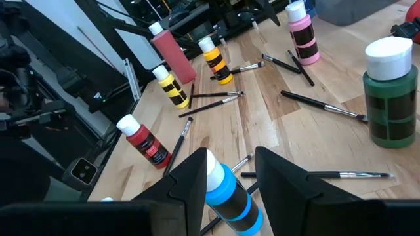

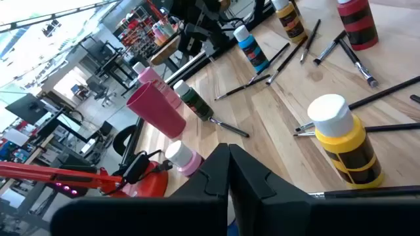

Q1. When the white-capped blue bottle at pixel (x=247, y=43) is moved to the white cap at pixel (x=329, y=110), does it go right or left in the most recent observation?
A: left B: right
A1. B: right

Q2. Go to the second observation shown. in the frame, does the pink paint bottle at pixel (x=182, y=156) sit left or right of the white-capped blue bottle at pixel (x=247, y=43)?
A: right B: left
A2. B: left

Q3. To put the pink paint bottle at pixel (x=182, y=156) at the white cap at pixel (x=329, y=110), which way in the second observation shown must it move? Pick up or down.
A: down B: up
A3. B: up

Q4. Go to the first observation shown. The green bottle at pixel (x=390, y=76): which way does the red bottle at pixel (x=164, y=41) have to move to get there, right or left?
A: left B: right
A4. B: right

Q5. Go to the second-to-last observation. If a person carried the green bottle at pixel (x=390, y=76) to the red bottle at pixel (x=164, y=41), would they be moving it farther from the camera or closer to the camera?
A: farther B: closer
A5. A: farther

